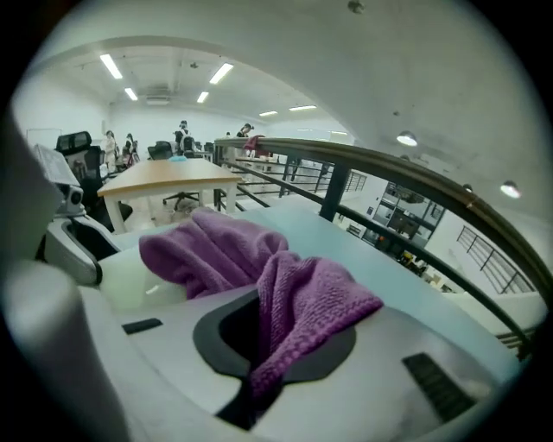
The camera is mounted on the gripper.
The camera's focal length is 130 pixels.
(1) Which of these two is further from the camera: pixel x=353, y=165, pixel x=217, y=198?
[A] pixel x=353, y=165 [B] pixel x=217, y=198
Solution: [B]
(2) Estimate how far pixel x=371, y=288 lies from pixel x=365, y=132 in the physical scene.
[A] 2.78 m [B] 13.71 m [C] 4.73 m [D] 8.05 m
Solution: [C]
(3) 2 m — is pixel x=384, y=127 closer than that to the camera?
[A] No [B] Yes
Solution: [A]
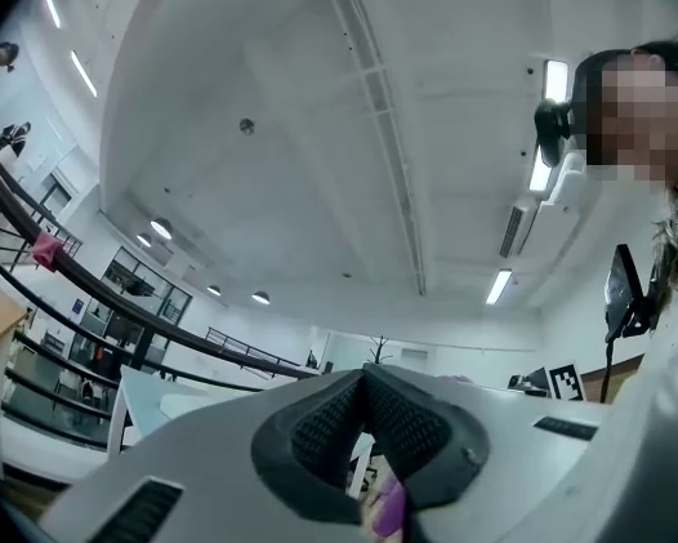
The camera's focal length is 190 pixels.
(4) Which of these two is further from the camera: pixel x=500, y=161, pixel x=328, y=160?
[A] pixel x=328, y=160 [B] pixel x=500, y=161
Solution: [A]
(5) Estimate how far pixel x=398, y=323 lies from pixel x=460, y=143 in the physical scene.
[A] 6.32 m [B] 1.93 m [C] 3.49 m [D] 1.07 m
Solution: [C]
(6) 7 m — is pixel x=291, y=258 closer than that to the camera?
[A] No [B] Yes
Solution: [B]
